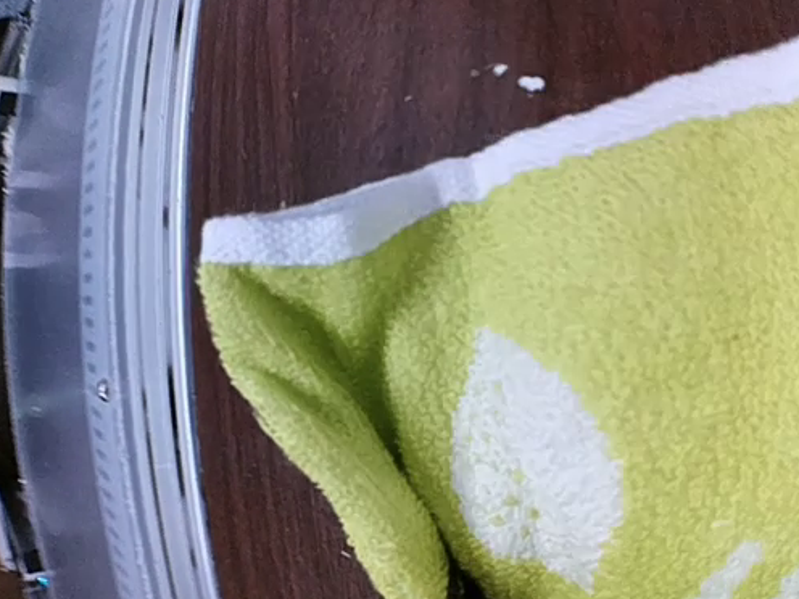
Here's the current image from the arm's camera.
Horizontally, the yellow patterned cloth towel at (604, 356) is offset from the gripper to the right.
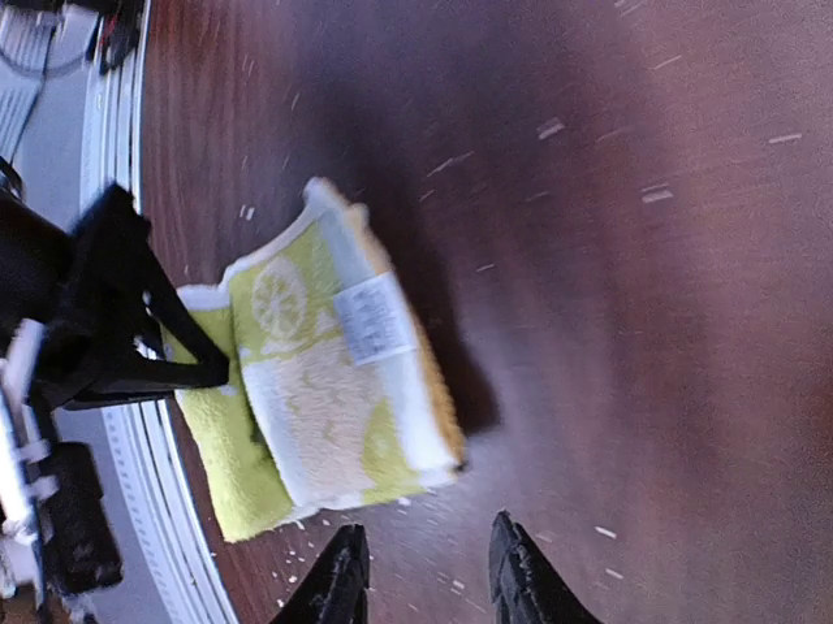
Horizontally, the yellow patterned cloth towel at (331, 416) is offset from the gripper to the left.
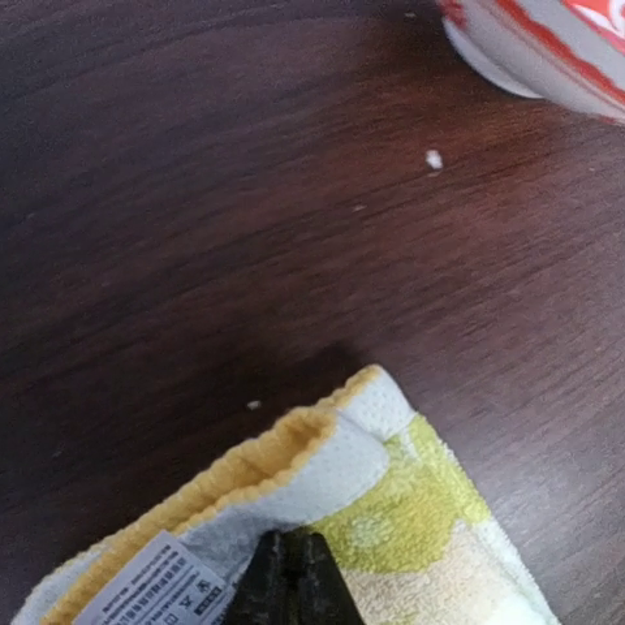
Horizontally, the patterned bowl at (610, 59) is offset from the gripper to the right.
